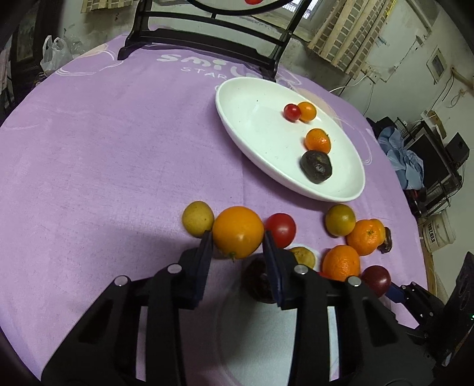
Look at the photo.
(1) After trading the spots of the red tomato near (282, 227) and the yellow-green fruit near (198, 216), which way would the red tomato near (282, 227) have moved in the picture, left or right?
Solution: left
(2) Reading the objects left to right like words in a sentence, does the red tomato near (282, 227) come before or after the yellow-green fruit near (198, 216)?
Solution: after
